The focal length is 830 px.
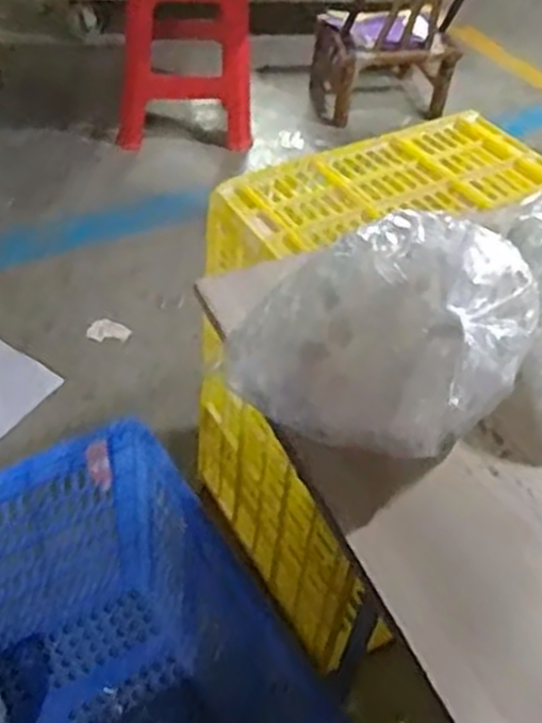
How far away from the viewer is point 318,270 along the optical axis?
0.587 metres

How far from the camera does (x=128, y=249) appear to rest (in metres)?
1.771

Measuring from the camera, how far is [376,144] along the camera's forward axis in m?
1.122

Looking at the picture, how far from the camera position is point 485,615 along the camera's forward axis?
566 millimetres

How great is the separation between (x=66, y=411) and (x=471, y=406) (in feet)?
3.456

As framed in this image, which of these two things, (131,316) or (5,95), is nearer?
(131,316)

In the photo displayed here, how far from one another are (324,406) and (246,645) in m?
0.707

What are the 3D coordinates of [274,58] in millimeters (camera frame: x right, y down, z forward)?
(8, -892, 2397)

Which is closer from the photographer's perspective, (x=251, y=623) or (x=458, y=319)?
(x=458, y=319)

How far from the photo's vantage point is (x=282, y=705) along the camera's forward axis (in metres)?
1.175

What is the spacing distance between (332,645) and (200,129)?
1384mm

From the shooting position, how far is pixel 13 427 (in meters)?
1.445

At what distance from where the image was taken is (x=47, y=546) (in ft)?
3.606

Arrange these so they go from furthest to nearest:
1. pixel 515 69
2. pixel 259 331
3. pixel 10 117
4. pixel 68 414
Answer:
pixel 515 69
pixel 10 117
pixel 68 414
pixel 259 331

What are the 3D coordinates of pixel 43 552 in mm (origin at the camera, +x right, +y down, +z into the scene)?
(-307, 256, 1103)

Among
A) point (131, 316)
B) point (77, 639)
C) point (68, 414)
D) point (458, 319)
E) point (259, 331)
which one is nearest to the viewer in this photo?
point (458, 319)

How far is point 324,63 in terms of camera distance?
7.145 ft

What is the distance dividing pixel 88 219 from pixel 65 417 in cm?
53.6

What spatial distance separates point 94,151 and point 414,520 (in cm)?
155.9

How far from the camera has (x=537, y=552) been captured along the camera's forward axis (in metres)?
0.595

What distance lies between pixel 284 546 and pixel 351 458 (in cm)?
60.7

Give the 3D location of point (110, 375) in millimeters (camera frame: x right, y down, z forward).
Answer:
(-307, 26, 1558)

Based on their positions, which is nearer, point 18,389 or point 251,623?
point 251,623
